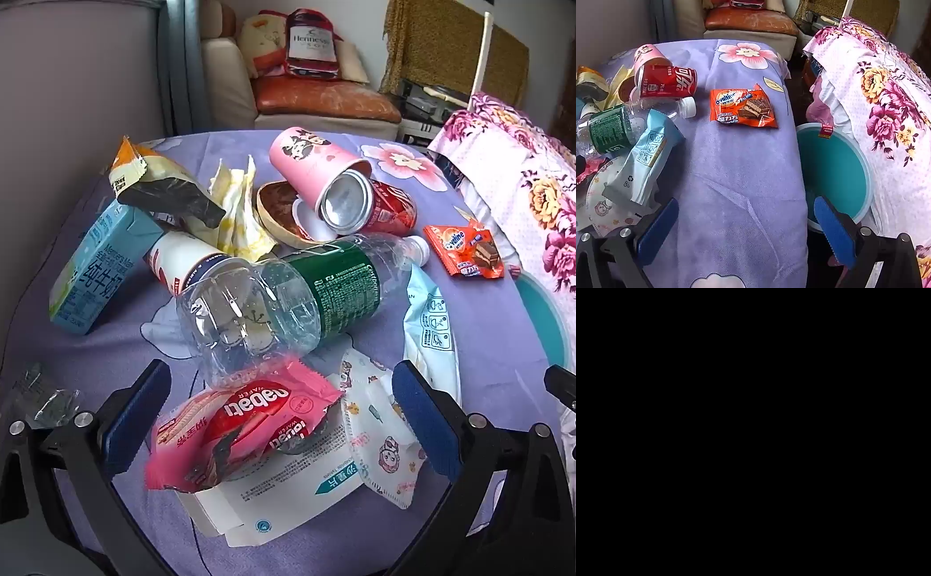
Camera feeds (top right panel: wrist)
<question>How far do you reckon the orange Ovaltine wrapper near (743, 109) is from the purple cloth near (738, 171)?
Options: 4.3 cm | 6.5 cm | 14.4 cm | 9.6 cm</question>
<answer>9.6 cm</answer>
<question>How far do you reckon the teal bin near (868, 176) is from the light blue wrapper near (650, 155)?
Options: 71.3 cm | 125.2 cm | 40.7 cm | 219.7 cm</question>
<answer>40.7 cm</answer>
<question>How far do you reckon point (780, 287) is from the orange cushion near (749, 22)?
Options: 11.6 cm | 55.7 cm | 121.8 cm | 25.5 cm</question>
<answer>121.8 cm</answer>
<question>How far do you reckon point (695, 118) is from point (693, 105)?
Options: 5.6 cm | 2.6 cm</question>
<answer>2.6 cm</answer>
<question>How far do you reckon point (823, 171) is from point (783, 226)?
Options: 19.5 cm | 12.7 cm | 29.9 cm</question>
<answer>29.9 cm</answer>
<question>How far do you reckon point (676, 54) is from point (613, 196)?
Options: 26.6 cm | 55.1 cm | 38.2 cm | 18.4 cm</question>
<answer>38.2 cm</answer>
